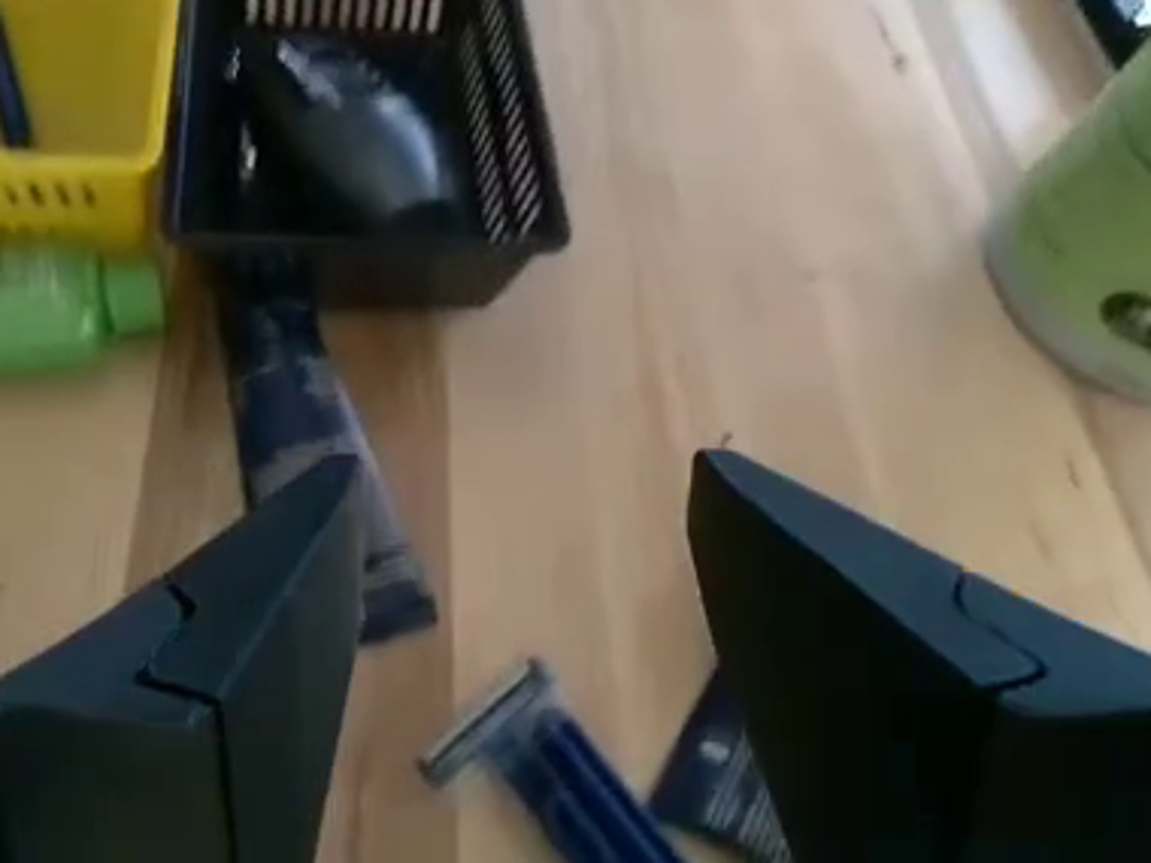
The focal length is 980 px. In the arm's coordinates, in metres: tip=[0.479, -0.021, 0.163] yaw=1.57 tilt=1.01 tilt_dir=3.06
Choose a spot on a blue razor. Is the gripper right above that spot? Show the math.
Blue razor: at (522, 743)
Spot straight below the gripper: (405, 796)
Error right in the image ≈ 0.030 m
Error up in the image ≈ 0.013 m
Image right, in the arm's axes = (cos(yaw), sin(yaw)) = (cos(1.57), sin(1.57)) = (0.001, 1.000)
Image up, in the arm's axes = (-sin(yaw), cos(yaw)) = (-1.000, 0.001)
Move = error right × image right + error up × image up = 0.030 × (0.001, 1.000) + 0.013 × (-1.000, 0.001) = (-0.013, 0.030) m
Goal = tip + move = (0.479, -0.021) + (-0.013, 0.030) = (0.466, 0.009) m
Length of the move = √((-0.013)² + 0.030²) = 0.033 m
Lined up (within 0.02 m)? 0.033 ≥ 0.02, so no
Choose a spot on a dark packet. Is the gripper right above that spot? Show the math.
Dark packet: at (292, 425)
Spot straight below the gripper: (405, 796)
Error right in the image ≈ -0.035 m
Error up in the image ≈ 0.086 m
Image right, in the arm's axes = (cos(yaw), sin(yaw)) = (cos(1.57), sin(1.57)) = (0.001, 1.000)
Image up, in the arm's axes = (-sin(yaw), cos(yaw)) = (-1.000, 0.001)
Move = error right × image right + error up × image up = -0.035 × (0.001, 1.000) + 0.086 × (-1.000, 0.001) = (-0.086, -0.035) m
Goal = tip + move = (0.479, -0.021) + (-0.086, -0.035) = (0.393, -0.056) m
Length of the move = √((-0.086)² + (-0.035)²) = 0.093 m
Lined up (within 0.02 m)? 0.093 ≥ 0.02, so no
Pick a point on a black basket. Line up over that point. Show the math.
Black basket: at (507, 137)
Spot straight below the gripper: (405, 796)
Error right in the image ≈ 0.024 m
Error up in the image ≈ 0.190 m
Image right, in the arm's axes = (cos(yaw), sin(yaw)) = (cos(1.57), sin(1.57)) = (0.001, 1.000)
Image up, in the arm's axes = (-sin(yaw), cos(yaw)) = (-1.000, 0.001)
Move = error right × image right + error up × image up = 0.024 × (0.001, 1.000) + 0.190 × (-1.000, 0.001) = (-0.190, 0.024) m
Goal = tip + move = (0.479, -0.021) + (-0.190, 0.024) = (0.289, 0.003) m
Length of the move = √((-0.190)² + 0.024²) = 0.192 m
Already lined up (within 0.02 m)? 0.192 ≥ 0.02, so no
